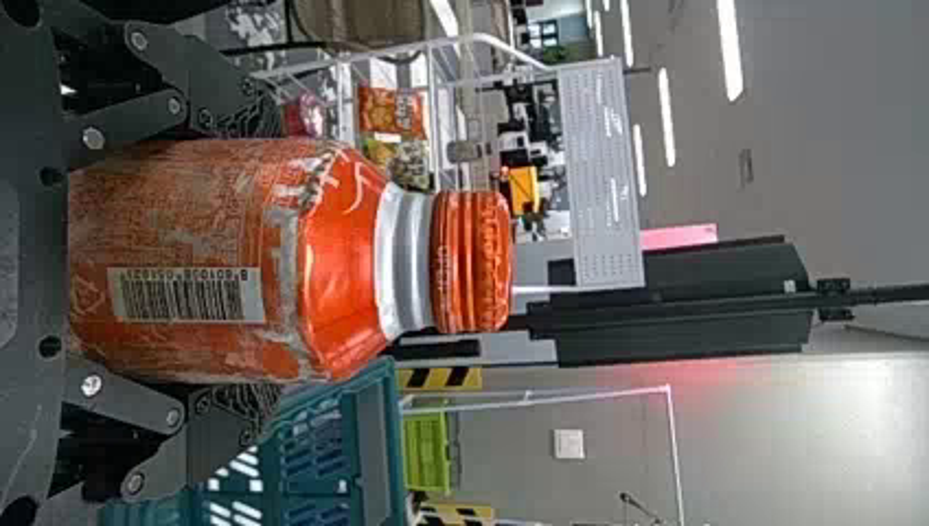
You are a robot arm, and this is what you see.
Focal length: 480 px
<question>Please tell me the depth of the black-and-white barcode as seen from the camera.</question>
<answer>It's about 4.5 inches away.</answer>
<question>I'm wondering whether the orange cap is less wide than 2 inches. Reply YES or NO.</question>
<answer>YES.</answer>
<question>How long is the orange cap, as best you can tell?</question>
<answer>I make the orange cap about 1.5 inches.</answer>
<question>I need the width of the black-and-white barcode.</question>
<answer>Looks like 0.5 inches.</answer>
